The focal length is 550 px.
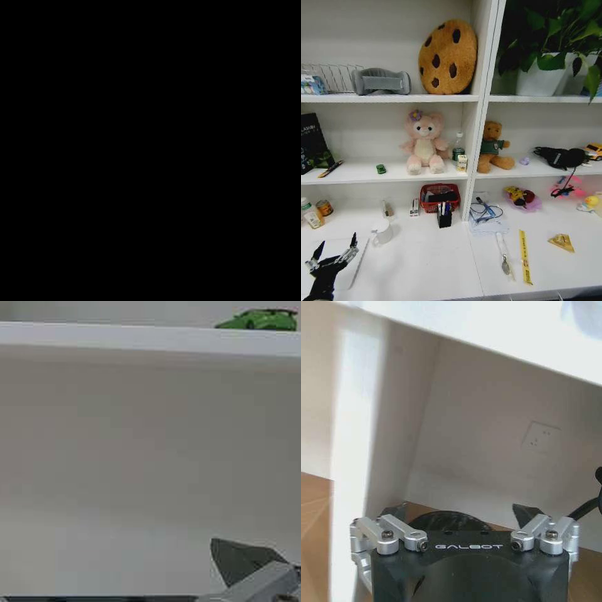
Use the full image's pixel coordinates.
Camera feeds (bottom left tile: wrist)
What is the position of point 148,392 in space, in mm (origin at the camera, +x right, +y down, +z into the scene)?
(-4, -69, 645)

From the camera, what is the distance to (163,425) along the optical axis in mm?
648

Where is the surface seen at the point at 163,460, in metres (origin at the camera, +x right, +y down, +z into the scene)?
(0.013, 0.010, 0.653)

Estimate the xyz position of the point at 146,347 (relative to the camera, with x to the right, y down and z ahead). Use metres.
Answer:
(-0.003, -0.078, 0.407)

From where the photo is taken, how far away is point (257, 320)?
44.1 centimetres

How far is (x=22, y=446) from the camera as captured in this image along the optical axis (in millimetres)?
660

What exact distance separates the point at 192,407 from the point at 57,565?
0.254 metres

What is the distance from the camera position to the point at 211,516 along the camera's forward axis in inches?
25.86

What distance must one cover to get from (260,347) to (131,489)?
0.300 meters

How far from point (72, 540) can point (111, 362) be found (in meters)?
0.231

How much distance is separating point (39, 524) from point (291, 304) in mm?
390

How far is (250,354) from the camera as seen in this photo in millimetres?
403

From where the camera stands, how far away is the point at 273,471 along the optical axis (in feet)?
2.125

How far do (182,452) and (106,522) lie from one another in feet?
0.409

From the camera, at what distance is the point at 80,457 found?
25.88 inches

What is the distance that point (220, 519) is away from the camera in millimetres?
657

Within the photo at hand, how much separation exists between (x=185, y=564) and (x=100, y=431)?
18.6 centimetres

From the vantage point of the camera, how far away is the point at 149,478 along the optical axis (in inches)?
25.81
